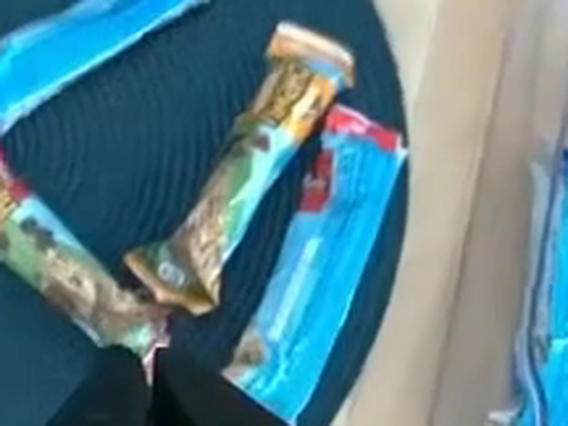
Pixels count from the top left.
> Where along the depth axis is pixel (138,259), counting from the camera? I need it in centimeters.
33.5cm
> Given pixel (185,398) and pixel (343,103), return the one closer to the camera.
Pixel (185,398)
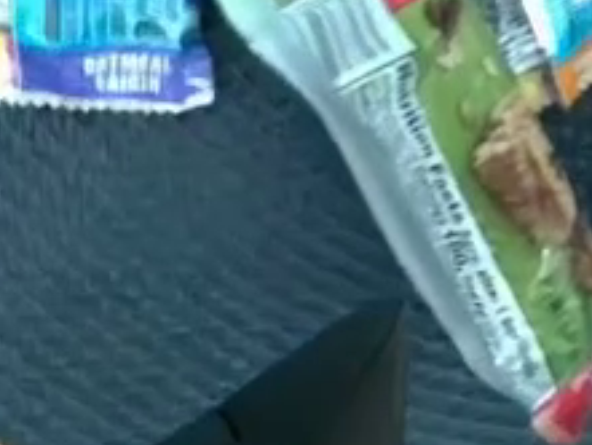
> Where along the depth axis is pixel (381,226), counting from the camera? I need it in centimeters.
16.3cm
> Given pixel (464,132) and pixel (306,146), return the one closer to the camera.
Pixel (464,132)
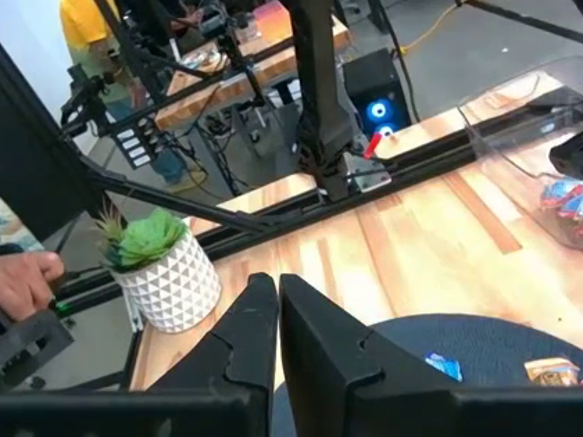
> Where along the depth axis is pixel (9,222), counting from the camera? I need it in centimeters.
295.3cm
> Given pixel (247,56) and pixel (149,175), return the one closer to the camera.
Pixel (247,56)
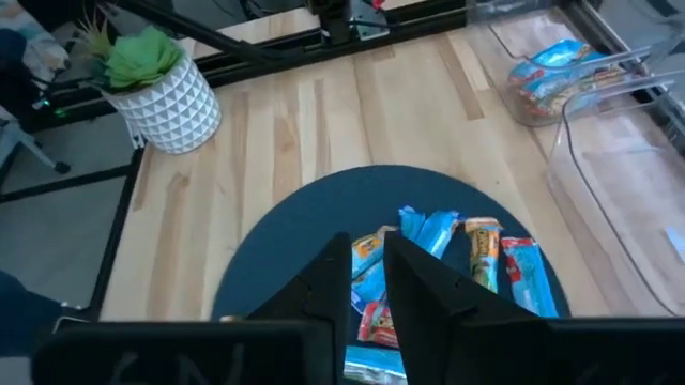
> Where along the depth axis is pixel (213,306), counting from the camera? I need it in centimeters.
41.1cm
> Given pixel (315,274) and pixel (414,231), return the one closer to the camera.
Pixel (315,274)
